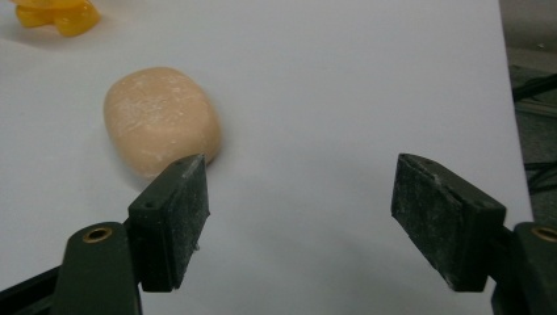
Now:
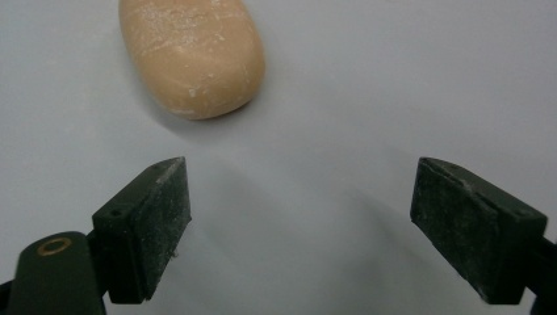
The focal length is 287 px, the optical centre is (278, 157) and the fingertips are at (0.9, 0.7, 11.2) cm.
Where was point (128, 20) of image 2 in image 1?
[109, 113]
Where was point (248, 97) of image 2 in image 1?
[209, 156]
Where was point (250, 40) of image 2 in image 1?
[205, 111]
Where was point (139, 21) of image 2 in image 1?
[118, 112]
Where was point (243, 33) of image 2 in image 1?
[199, 107]
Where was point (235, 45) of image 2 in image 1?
[192, 117]
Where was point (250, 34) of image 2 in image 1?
[205, 108]
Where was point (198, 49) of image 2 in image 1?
[162, 124]
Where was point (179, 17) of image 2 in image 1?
[147, 104]
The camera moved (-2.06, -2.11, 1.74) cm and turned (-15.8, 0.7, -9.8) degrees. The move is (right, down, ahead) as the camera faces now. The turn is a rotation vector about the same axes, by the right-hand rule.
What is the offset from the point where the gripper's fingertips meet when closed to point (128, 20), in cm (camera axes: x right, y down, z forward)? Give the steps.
In image 1: (109, 113)
Lens distortion: small
Corrected for the turn = (109, 113) rotated by (15.8, -0.7, 9.8) degrees = (105, -7)
Disparity in y = -7 − 20 = -27 px
Pixels from centre = -7 − 157 = -164 px
Depth = (focal length × move down − pixels from centre × move ahead) ÷ disparity = (287 × (-2.11) − (-164) × 1.74) ÷ (-27) = (-605.57 − (-285.36)) ÷ (-27) = -320.21 ÷ (-27) = 11.9 cm
Right of the camera = (x − centre x) × depth ÷ focal length = (128 − 278) × 11.9 ÷ 287 = -6.2 cm
Down from the camera = (y − centre y) × depth ÷ focal length = (20 − 157) × 11.9 ÷ 287 = -5.7 cm
Offset = (right, down, depth) − fingertips = (-6.2, -5.7, 11.9) − (0.9, 0.7, 11.2) = (-7.1, -6.4, 0.7) cm
Would closing now pinch that exact spot? no
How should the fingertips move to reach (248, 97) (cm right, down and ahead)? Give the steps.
In image 1: (209, 156)
Lens distortion: small
Corrected for the turn = (209, 156) rotated by (15.8, -0.7, 9.8) degrees = (210, 62)
Disparity in x = 210 − 248 = -38 px
Pixels from centre = 210 − 278 = -68 px
Depth = (focal length × move right − pixels from centre × move ahead) ÷ disparity = (287 × (-2.06) − (-68) × 1.74) ÷ (-38) = (-591.22 − (-118.32)) ÷ (-38) = -472.9 ÷ (-38) = 12.4 cm
Right of the camera = (x − centre x) × depth ÷ focal length = (248 − 278) × 12.4 ÷ 287 = -1.3 cm
Down from the camera = (y − centre y) × depth ÷ focal length = (97 − 157) × 12.4 ÷ 287 = -2.6 cm
Offset = (right, down, depth) − fingertips = (-1.3, -2.6, 12.4) − (0.9, 0.7, 11.2) = (-2.2, -3.3, 1.2) cm
Would closing now pinch that exact spot? no
